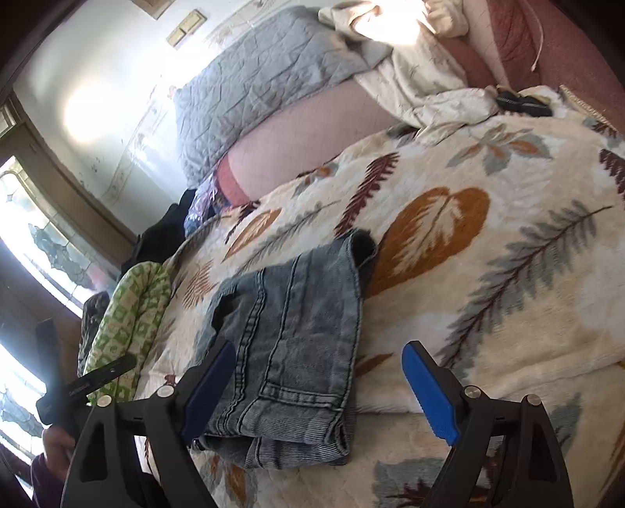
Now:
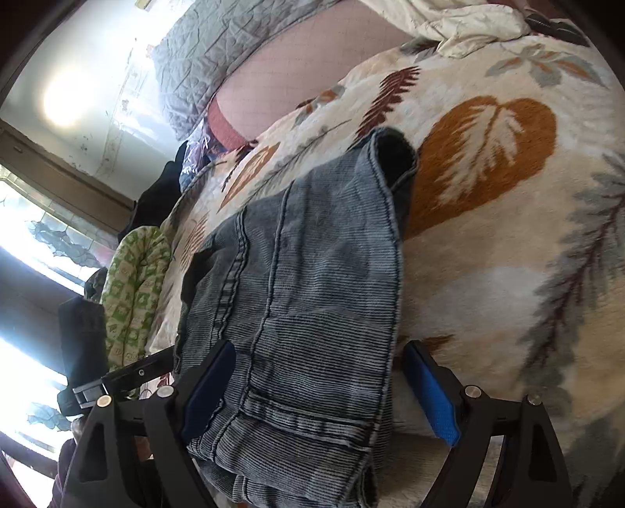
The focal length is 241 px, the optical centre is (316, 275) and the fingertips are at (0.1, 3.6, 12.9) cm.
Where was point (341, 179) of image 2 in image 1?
[330, 259]
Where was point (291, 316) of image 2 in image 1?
[296, 338]
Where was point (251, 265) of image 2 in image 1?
[268, 307]
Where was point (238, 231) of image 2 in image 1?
[259, 284]
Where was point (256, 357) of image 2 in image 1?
[272, 362]
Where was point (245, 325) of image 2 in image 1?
[265, 344]
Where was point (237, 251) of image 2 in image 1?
[257, 297]
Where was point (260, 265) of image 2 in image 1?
[275, 308]
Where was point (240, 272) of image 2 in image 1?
[260, 311]
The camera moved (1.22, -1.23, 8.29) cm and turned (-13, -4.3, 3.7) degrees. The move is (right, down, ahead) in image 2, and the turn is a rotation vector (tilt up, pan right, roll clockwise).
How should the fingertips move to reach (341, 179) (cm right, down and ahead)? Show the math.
In image 1: (330, 259)
Lens distortion: too large to triangulate
Depth by eye ≈ 11.8 cm
Right of the camera ≈ 1.3 cm
Down from the camera ≈ -5.0 cm
From the fingertips = (right, down, depth) - fingertips = (1.3, -5.0, 11.8) - (0.1, 3.6, 12.9) = (1.2, -8.6, -1.1) cm
Is that point where the fingertips would close? no
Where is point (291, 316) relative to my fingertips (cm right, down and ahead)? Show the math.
In image 1: (296, 338)
Lens distortion: too large to triangulate
Depth by eye ≈ 11.5 cm
Right of the camera = (x - centre x) · depth / focal length = (291 - 316) · 11.5 / 241 = -1.2 cm
Down from the camera = (y - centre y) · depth / focal length = (316 - 275) · 11.5 / 241 = 2.0 cm
From the fingertips = (right, down, depth) - fingertips = (-1.2, 2.0, 11.5) - (0.1, 3.6, 12.9) = (-1.3, -1.6, -1.4) cm
Is that point where the fingertips would close? no
